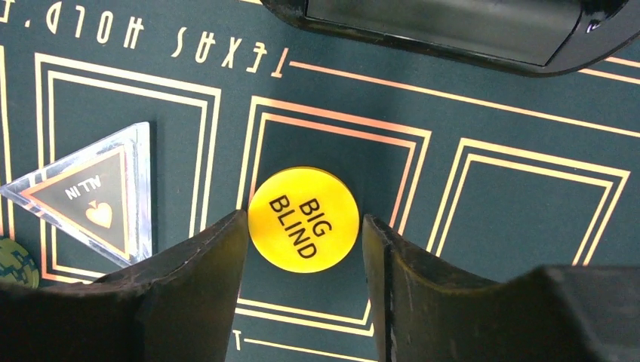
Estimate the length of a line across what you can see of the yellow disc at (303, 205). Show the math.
True size ≈ 4.9 cm
Edges: (303, 167), (303, 272)
Apparent size = 272 - 167 = 105 px
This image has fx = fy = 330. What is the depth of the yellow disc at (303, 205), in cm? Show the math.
Distance from the camera = focal length * true size / apparent size = 330 * 4.9 / 105 = 15.4 cm
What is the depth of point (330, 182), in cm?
14.1
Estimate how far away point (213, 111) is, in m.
0.139
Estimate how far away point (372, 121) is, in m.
0.139
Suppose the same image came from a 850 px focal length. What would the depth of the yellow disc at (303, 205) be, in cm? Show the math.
Distance from the camera = focal length * true size / apparent size = 850 * 4.9 / 105 = 39.7 cm
